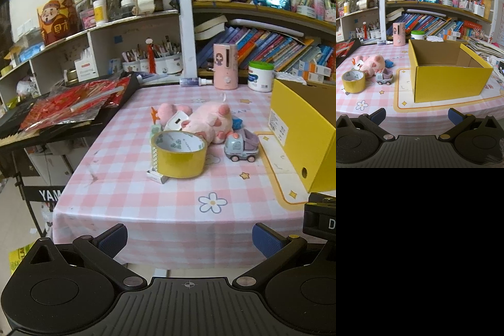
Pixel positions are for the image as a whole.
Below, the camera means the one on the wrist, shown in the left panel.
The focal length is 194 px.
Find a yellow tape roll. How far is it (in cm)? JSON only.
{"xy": [178, 154], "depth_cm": 27.9}
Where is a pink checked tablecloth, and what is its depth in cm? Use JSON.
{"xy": [138, 196], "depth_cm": 29.2}
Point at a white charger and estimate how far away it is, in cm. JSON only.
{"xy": [175, 121], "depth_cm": 36.0}
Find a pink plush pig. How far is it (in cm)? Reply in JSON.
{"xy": [205, 121], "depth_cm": 34.0}
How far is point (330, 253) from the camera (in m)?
0.070
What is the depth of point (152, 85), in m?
0.746
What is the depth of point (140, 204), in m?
0.282
